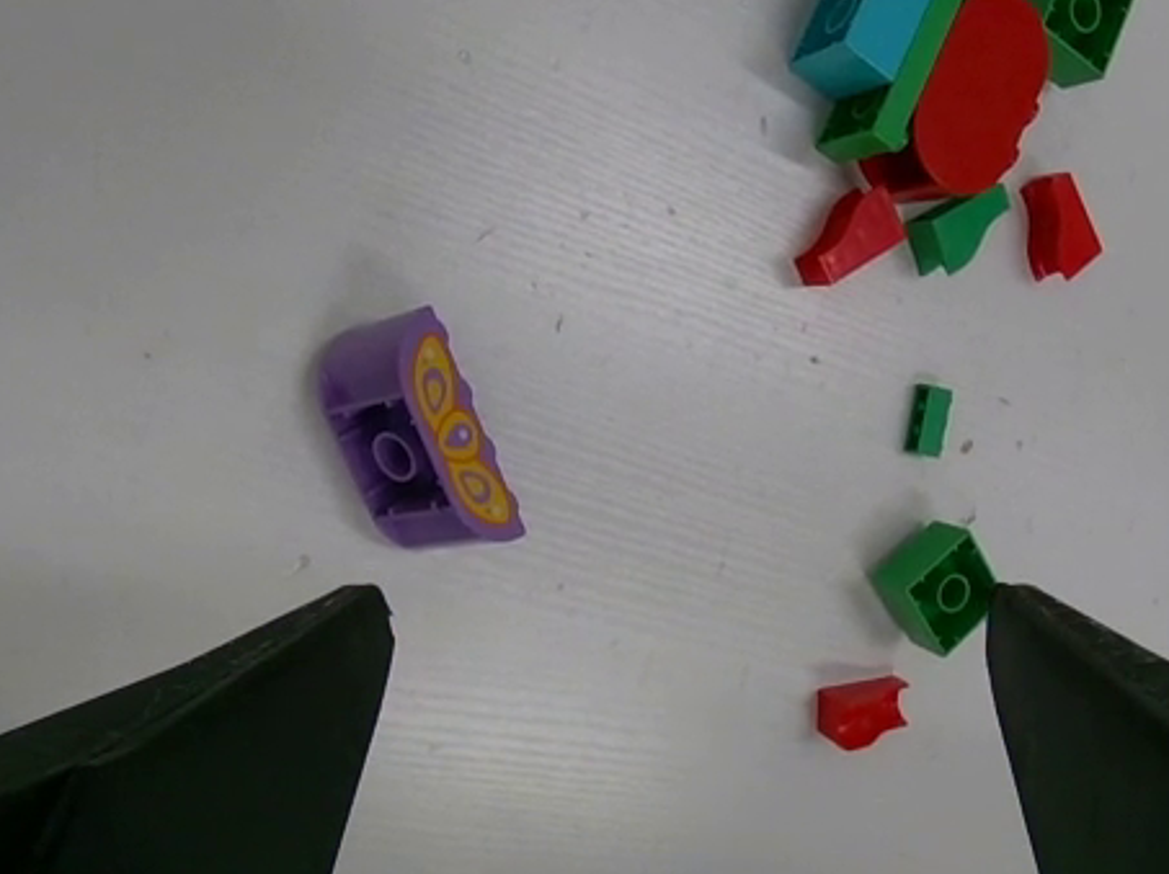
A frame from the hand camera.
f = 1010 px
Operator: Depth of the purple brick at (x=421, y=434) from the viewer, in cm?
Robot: roughly 24.0 cm
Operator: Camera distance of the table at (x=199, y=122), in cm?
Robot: roughly 23.9 cm
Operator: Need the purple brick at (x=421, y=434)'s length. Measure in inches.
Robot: roughly 2.3 in
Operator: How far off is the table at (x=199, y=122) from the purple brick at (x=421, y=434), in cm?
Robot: roughly 9.2 cm
